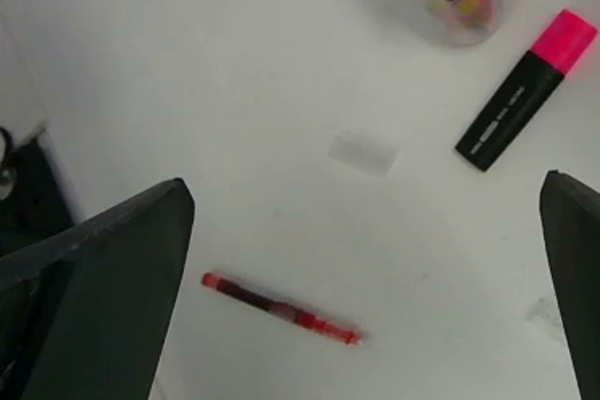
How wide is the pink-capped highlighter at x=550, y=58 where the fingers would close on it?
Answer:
2.6 cm.
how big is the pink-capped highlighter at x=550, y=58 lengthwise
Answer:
10.4 cm.
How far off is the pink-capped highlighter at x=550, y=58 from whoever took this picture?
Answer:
36.2 cm.
